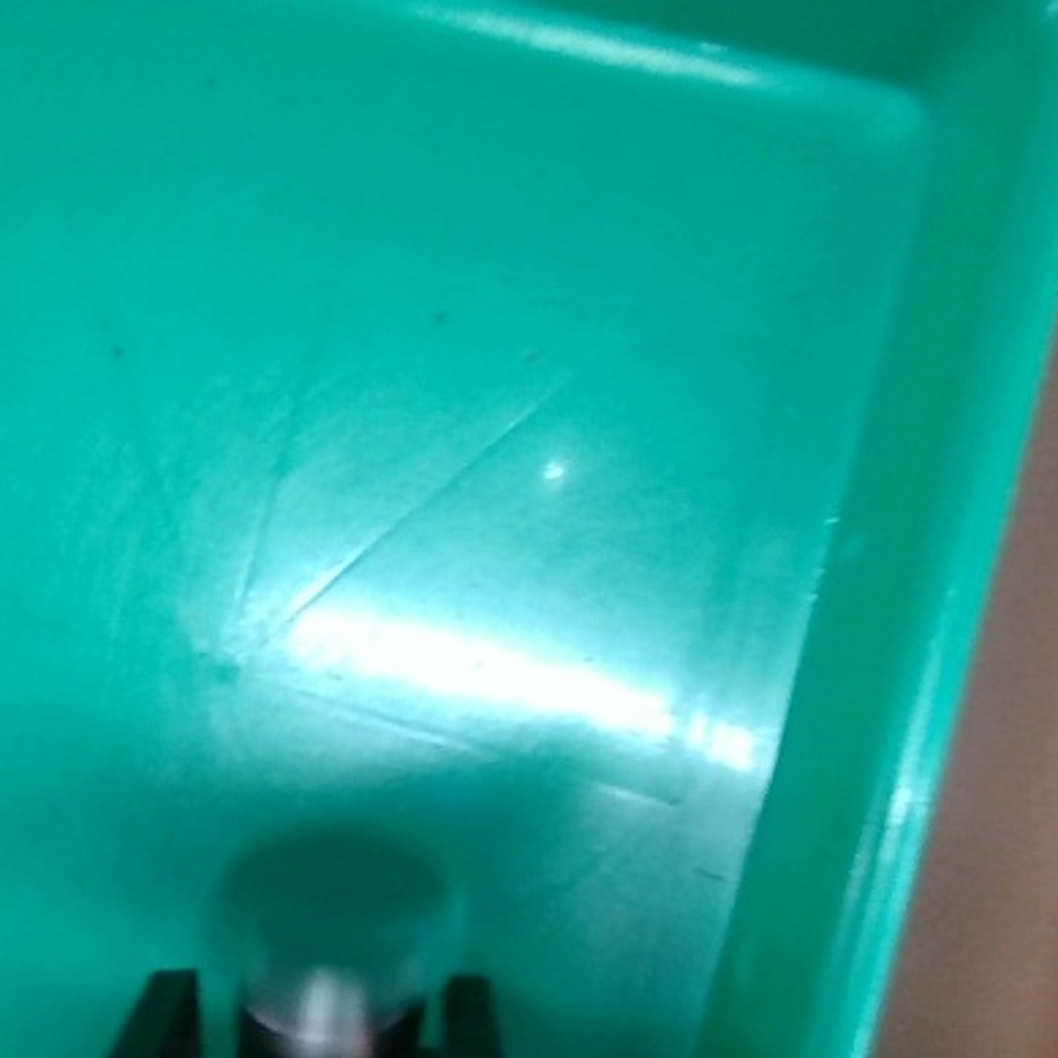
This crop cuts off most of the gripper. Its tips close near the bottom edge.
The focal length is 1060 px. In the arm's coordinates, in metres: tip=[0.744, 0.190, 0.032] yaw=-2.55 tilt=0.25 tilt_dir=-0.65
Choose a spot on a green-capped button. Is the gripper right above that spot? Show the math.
Green-capped button: at (327, 939)
Spot straight below the gripper: (323, 1040)
Error right in the image ≈ 0.003 m
Error up in the image ≈ 0.017 m
Image right, in the arm's axes = (cos(yaw), sin(yaw)) = (cos(-2.55), sin(-2.55)) = (-0.830, -0.558)
Image up, in the arm's axes = (-sin(yaw), cos(yaw)) = (0.558, -0.830)
Move = error right × image right + error up × image up = 0.003 × (-0.830, -0.558) + 0.017 × (0.558, -0.830) = (0.007, -0.016) m
Target = tip + move = (0.744, 0.190) + (0.007, -0.016) = (0.751, 0.174) m
Length of the move = √(0.007² + (-0.016)²) = 0.017 m
Lined up (within 0.02 m)? 0.017 < 0.02, so yes
